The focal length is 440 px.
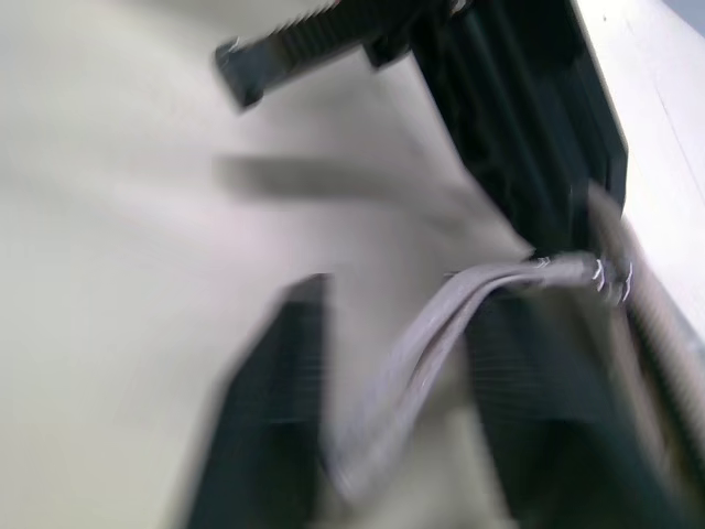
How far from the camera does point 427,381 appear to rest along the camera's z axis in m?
0.075

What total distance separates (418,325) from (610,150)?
0.059 meters

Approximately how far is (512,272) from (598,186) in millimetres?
32

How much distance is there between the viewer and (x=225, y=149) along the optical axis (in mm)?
113

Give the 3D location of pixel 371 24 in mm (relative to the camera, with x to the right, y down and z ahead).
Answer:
(6, -57, 102)

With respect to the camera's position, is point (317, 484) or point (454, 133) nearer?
point (317, 484)

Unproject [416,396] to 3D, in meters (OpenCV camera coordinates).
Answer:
(0.012, 0.022, 0.074)

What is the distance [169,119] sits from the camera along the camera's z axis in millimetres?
109

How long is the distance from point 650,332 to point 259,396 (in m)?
0.071

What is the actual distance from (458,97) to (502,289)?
0.165 feet

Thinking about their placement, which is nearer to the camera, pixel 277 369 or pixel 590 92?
pixel 277 369

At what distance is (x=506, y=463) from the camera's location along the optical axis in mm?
65

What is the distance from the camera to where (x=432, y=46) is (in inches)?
4.03

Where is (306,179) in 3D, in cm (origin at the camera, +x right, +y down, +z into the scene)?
(-1.1, -2.3, 11.9)

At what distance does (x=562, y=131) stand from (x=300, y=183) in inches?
2.54

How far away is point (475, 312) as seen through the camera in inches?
2.89

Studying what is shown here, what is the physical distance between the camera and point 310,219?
0.115 metres

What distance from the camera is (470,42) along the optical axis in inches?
3.72

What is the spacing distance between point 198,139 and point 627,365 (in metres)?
0.109

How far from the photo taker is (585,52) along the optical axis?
0.091 metres

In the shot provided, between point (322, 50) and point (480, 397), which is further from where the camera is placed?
point (322, 50)
